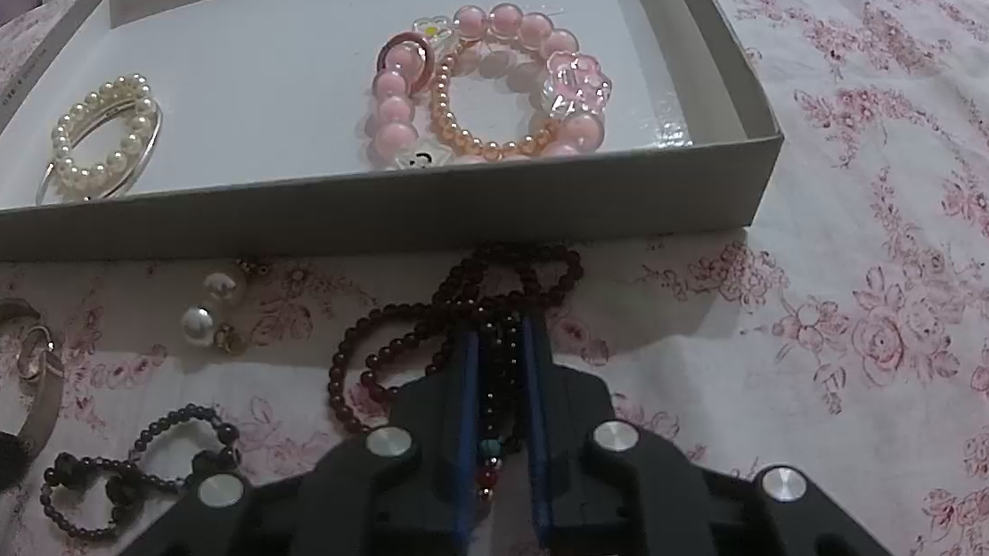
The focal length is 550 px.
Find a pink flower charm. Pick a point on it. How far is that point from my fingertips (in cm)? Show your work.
Where the fingertips would meet: pixel (504, 352), depth ≈ 12.9 cm
Pink flower charm: pixel (574, 85), depth ≈ 16.8 cm
Ahead = object depth - fingertip depth = 16.8 - 12.9 = 3.9 cm
Right of the fingertips ≈ 2.2 cm
Down from the fingertips ≈ -7.3 cm
Straight-line distance = √(ahead² + right² + down²) = √(3.9² + 2.2² + (-7.3)²) = 8.6 cm
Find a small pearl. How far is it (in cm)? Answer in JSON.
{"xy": [198, 326], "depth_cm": 12.9}
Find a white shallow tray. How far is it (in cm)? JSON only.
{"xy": [257, 28], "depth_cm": 23.8}
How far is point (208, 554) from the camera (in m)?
0.05
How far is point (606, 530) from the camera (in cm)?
6.6
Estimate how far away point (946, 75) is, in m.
0.18
